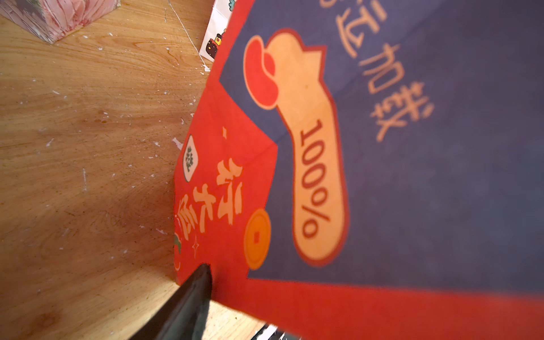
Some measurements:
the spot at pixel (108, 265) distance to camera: 16.9 cm.
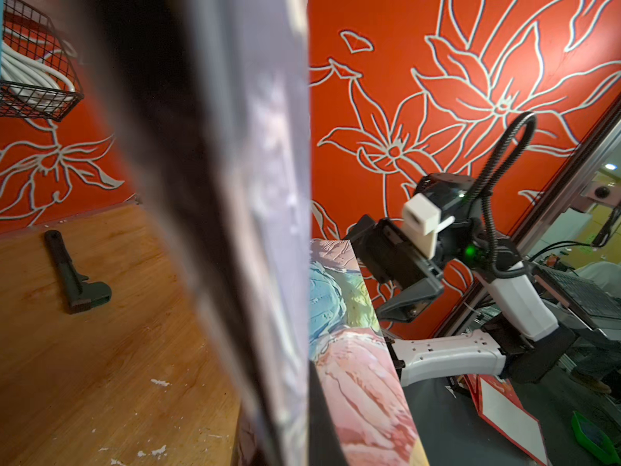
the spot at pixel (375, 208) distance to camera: 72.2 cm.
